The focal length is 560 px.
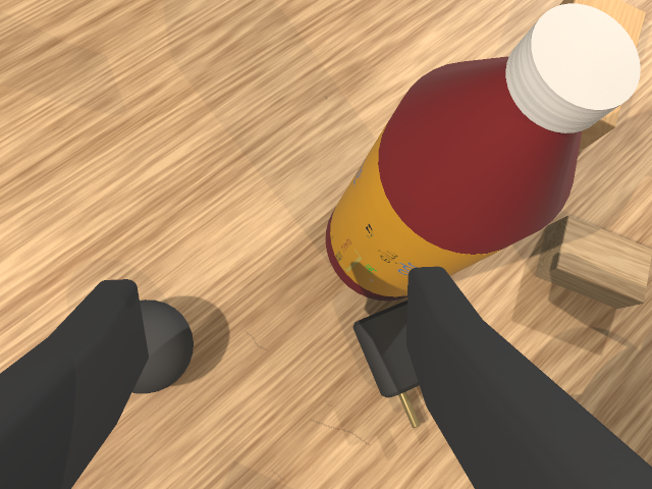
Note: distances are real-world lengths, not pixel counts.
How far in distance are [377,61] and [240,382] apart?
20.6 centimetres

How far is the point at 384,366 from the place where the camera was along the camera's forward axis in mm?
280

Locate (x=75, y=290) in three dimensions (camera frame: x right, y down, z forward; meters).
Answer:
(-0.125, 0.023, 0.282)

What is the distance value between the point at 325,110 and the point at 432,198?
167mm

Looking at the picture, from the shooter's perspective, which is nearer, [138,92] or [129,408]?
[129,408]

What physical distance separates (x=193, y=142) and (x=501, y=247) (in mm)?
187

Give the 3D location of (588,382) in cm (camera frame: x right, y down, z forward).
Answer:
(14.8, 7.8, 31.8)

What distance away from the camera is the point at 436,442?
295 mm

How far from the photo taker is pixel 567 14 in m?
0.143

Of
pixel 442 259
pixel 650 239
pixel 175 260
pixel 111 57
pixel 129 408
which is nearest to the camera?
pixel 442 259

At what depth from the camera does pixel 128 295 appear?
0.131 metres

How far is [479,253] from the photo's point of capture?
0.202 meters

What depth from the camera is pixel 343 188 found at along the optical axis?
0.321m

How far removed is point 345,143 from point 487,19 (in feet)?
0.443

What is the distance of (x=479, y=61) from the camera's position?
179mm

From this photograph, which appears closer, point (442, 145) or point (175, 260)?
point (442, 145)

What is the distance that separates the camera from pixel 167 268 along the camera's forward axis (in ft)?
0.960
